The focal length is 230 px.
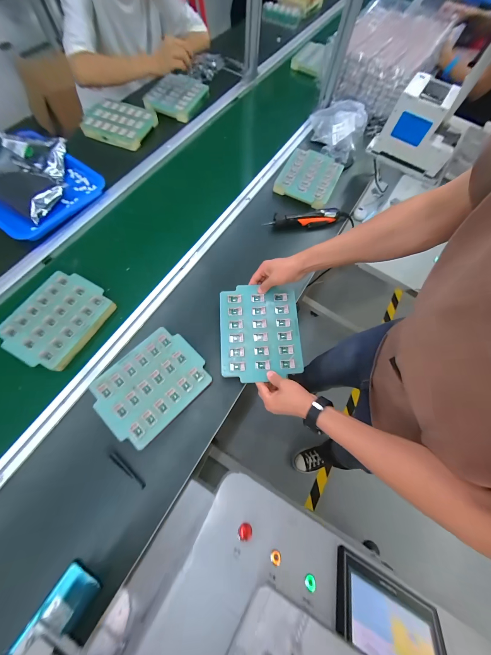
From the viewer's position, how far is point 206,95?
88.0cm

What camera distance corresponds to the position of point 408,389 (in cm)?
34.9

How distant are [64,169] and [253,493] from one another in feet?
3.436

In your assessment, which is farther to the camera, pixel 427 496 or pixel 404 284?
pixel 404 284

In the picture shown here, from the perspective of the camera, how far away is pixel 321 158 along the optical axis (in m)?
0.769

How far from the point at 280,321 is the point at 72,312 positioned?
498mm

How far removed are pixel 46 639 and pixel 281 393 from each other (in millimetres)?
475

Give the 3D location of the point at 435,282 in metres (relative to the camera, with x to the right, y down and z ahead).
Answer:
(0.250, -0.059, 0.300)

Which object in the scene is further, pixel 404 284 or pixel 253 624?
pixel 404 284

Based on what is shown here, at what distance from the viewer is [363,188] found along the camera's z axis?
2.864 ft

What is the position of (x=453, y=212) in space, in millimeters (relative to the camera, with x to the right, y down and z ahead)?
(298, -164, 326)

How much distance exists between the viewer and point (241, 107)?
95.1 cm

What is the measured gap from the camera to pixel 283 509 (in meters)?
0.473

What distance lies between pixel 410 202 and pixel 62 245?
2.751ft

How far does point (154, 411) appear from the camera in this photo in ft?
1.579

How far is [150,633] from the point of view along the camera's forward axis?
33.5 centimetres

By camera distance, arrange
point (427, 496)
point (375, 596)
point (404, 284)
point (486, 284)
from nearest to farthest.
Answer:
1. point (486, 284)
2. point (427, 496)
3. point (375, 596)
4. point (404, 284)

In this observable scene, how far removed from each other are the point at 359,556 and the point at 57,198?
3.780 feet

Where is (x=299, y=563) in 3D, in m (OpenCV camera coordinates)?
(0.099, 0.434, 0.415)

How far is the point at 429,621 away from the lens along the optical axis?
411 millimetres

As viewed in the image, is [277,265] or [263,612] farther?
[277,265]

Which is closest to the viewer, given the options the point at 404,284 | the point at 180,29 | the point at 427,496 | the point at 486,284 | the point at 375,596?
the point at 486,284

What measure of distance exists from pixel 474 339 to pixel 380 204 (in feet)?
2.745
